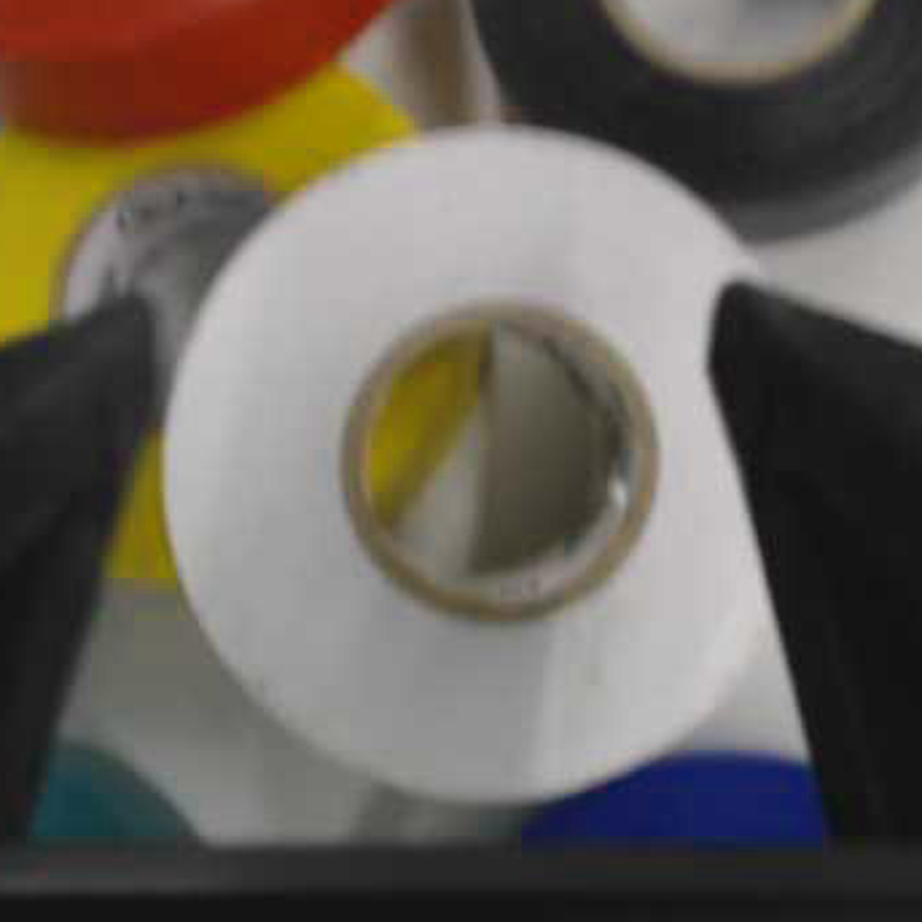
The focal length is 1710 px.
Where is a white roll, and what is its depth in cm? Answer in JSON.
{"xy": [538, 700], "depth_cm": 18.9}
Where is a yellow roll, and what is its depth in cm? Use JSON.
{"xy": [30, 197], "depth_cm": 22.8}
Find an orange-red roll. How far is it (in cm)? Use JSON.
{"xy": [119, 28], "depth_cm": 20.9}
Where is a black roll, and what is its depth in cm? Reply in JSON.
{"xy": [797, 149], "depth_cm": 21.0}
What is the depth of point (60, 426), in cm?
11.8
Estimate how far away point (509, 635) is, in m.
0.19
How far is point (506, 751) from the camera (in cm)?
18.8
